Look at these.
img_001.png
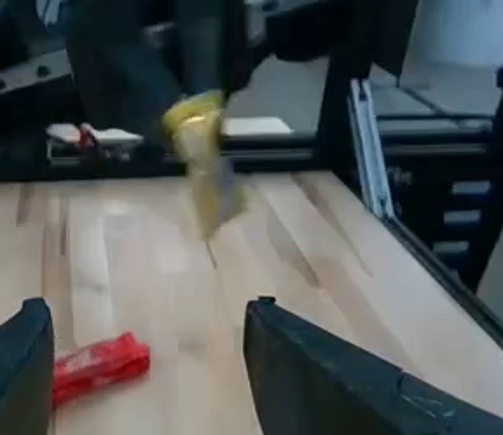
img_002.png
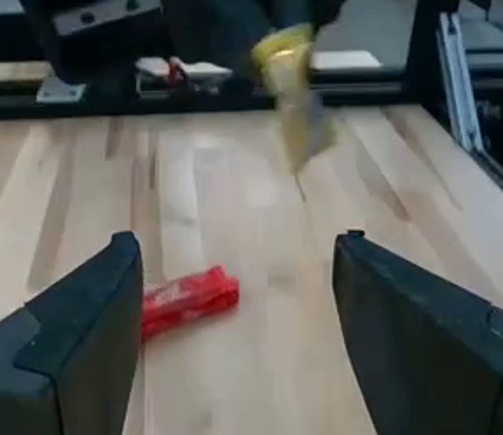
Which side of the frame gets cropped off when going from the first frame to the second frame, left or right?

right

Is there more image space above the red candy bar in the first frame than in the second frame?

yes

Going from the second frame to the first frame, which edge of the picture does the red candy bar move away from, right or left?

right

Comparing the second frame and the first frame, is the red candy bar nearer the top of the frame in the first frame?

no

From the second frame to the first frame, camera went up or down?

up

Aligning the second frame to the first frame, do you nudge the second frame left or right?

left

